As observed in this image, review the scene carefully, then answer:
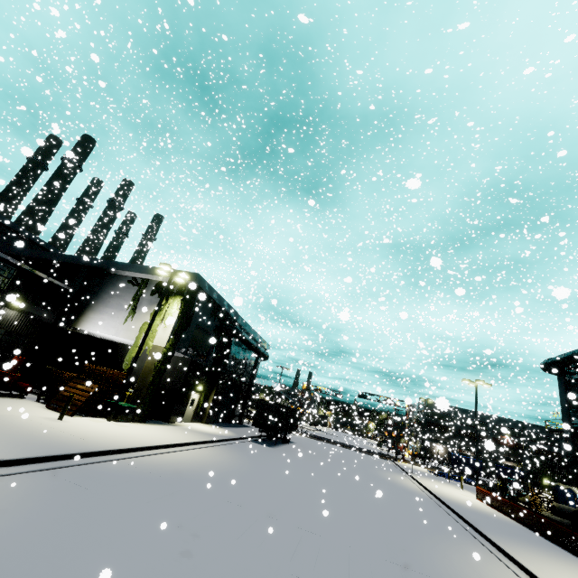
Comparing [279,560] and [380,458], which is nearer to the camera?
[279,560]

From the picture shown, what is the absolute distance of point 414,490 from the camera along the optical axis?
72.8 feet

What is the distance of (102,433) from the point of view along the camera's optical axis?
1338cm

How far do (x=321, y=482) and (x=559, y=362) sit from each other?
27.6 metres

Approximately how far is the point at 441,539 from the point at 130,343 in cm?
2416

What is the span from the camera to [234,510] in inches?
362

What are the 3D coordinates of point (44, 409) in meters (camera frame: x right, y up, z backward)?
(-13.64, -6.73, -16.14)

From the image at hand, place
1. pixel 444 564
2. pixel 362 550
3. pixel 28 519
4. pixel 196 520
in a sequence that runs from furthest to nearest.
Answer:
pixel 444 564 → pixel 362 550 → pixel 196 520 → pixel 28 519

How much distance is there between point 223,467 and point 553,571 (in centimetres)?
1349

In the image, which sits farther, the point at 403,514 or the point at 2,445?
the point at 403,514

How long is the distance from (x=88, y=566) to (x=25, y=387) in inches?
789

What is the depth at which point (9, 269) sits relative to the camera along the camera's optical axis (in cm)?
1902

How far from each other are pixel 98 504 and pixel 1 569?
307cm

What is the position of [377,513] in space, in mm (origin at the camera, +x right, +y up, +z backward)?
(4069, -10265, -13219)

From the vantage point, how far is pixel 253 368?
38.7 metres

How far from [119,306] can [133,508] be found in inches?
728

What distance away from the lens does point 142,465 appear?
11242 mm

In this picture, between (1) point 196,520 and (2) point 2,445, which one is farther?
(2) point 2,445

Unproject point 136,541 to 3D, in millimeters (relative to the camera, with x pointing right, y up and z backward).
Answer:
(-3229, -5357, -6133)

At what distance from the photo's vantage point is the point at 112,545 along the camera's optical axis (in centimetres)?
579

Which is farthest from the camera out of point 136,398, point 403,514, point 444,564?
point 136,398

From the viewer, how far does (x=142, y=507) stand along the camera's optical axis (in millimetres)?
7781

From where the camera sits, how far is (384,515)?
13.2 meters
